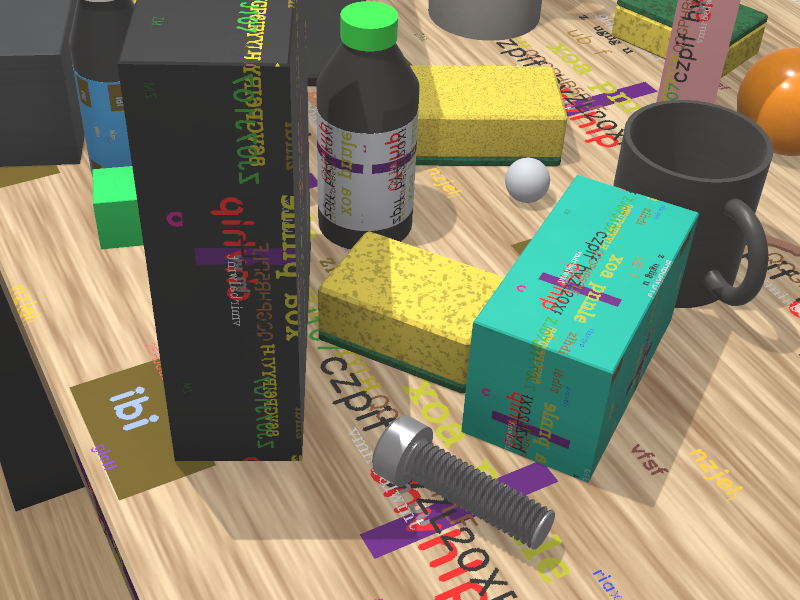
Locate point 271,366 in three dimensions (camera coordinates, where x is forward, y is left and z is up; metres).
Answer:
(0.503, 0.056, -0.029)

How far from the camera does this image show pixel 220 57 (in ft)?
1.332

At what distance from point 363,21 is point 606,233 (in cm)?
16.6

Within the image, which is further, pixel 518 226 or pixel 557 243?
pixel 518 226

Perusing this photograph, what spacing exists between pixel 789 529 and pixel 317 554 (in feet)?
0.710

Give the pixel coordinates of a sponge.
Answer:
[405, 308]

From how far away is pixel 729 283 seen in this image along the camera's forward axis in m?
0.644

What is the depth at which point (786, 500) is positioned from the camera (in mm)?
539

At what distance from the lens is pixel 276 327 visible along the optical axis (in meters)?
0.488

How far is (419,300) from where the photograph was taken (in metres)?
0.580

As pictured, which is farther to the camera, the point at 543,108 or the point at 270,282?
the point at 543,108

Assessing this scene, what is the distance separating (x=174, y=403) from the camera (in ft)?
1.695

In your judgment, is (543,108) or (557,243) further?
(543,108)

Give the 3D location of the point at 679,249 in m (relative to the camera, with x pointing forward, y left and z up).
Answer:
(0.559, -0.136, 0.025)

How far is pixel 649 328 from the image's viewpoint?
0.555 meters

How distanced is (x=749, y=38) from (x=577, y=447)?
0.429 meters

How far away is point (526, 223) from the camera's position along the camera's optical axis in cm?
69.2

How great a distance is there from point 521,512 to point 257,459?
0.130 metres
